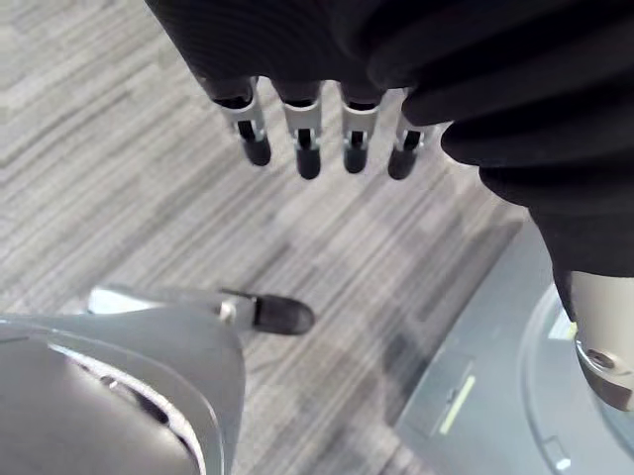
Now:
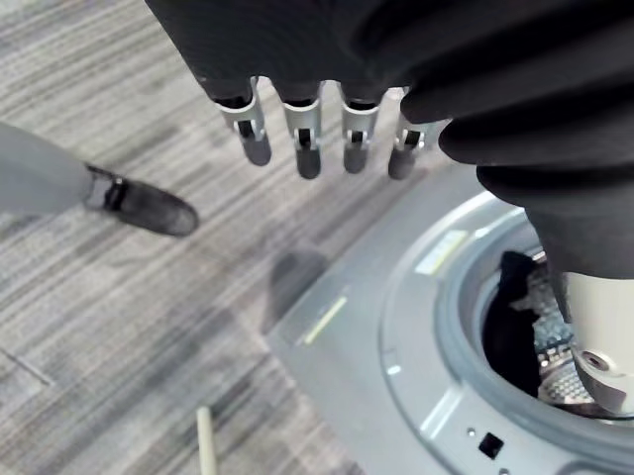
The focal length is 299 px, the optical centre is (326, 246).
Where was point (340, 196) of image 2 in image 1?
[434, 268]
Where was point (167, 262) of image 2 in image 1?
[294, 361]
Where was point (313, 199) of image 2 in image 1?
[409, 276]
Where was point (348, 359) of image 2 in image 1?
[500, 451]
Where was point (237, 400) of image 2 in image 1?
out of view
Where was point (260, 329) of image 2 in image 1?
[384, 419]
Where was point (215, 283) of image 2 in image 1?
[336, 375]
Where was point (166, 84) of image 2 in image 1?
[277, 215]
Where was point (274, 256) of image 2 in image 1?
[384, 340]
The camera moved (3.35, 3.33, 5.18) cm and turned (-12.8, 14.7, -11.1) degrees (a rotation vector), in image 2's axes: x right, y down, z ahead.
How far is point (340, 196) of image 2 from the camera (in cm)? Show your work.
Same point in image 1: (434, 268)
Lens distortion: small
Without the rotation = (434, 268) rotated by (12.8, -14.7, 11.1) degrees = (354, 214)
Disparity in y = 214 - 196 = 18 px
Pixels from centre = 214 - 246 = -32 px
Depth = (focal length × move down - pixels from centre × move ahead) / disparity = (299 × 3.33 - (-32) × 5.18) / 18 = (995.67 - (-165.76)) / 18 = 1161.43 / 18 = 64.5 cm
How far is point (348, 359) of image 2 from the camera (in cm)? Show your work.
Same point in image 1: (500, 451)
Lens distortion: small
Without the rotation = (500, 451) rotated by (12.8, -14.7, 11.1) degrees = (368, 369)
Disparity in x = 368 - 348 = 20 px
Pixels from centre = 368 - 326 = 42 px
Depth = (focal length × move right - pixels from centre × move ahead) / disparity = (299 × 3.35 - 42 × 5.18) / 20 = (1001.65 - 217.56) / 20 = 784.09 / 20 = 39.2 cm
